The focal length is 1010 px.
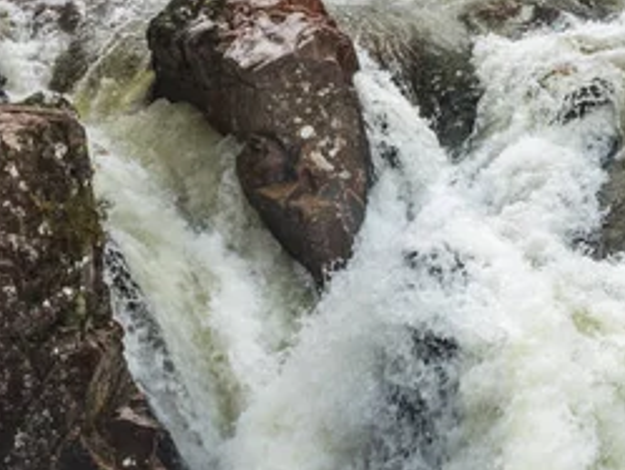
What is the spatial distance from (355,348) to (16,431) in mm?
3074

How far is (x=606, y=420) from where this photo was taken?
304 inches

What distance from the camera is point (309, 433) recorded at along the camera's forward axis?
29.0ft

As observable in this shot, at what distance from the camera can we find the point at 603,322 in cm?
834

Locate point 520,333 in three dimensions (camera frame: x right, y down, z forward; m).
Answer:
(1.77, 0.83, 8.44)

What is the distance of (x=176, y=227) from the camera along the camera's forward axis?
999cm

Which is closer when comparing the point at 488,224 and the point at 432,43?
the point at 488,224

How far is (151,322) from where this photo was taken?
8.86 metres

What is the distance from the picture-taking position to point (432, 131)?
444 inches

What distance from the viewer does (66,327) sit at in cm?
748

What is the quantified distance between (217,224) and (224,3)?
2.41 metres

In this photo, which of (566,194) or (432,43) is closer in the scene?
(566,194)

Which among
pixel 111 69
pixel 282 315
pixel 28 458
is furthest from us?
pixel 111 69

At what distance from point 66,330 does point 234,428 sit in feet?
6.75

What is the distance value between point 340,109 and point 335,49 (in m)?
0.74

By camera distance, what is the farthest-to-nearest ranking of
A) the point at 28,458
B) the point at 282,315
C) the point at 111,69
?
the point at 111,69 → the point at 282,315 → the point at 28,458

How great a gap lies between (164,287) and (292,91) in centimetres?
233

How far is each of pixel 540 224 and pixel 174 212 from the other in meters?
3.57

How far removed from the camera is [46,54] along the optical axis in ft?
41.4

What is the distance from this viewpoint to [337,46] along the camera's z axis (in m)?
10.7

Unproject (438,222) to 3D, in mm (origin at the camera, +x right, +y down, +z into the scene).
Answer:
(1246, -124, 9994)

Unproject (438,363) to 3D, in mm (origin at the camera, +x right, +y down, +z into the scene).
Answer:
(1089, 1112, 8677)

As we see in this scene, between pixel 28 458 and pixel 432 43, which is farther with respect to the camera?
pixel 432 43
